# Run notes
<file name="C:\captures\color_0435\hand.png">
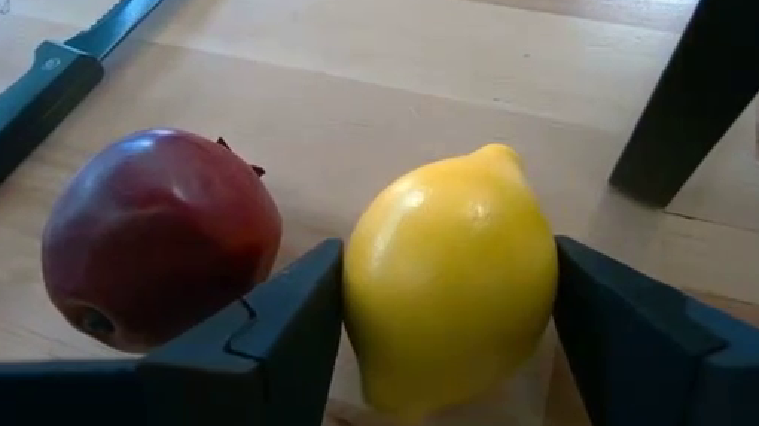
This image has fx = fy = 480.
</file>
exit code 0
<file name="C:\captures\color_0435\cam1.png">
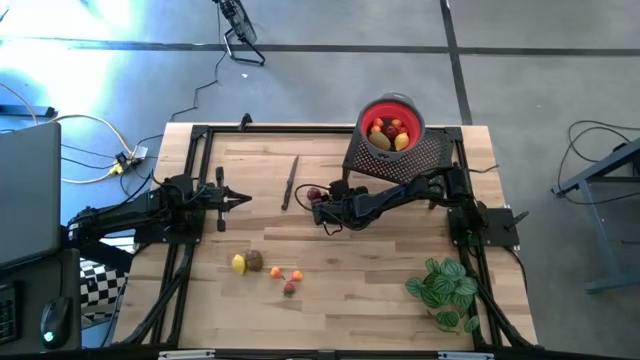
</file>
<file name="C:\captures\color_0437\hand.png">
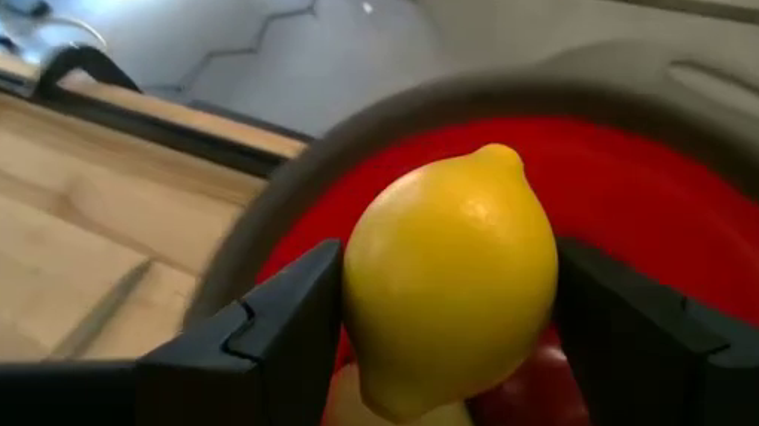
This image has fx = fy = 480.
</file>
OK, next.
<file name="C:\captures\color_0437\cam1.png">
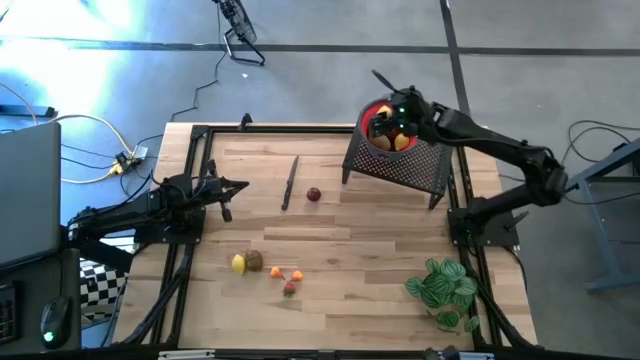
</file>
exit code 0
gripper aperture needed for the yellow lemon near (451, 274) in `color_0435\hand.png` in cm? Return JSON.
{"estimate_cm": 4.1}

